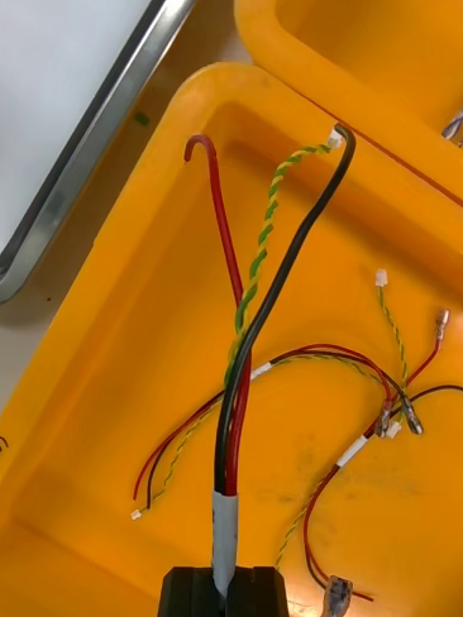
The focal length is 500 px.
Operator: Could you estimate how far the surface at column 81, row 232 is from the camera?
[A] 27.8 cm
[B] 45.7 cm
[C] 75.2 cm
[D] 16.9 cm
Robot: A
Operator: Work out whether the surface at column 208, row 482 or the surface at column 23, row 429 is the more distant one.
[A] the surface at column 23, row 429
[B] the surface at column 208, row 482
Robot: B
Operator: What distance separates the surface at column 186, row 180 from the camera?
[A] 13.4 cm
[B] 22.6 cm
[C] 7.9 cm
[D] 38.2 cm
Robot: B
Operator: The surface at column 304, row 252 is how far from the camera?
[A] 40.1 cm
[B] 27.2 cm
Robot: B
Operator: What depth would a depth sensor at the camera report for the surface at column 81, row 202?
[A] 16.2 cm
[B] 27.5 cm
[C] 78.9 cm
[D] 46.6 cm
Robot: B
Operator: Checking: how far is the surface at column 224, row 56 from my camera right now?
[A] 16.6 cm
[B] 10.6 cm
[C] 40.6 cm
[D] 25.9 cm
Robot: D
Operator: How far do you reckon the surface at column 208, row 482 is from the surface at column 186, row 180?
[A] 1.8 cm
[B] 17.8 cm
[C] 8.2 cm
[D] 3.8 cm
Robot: B
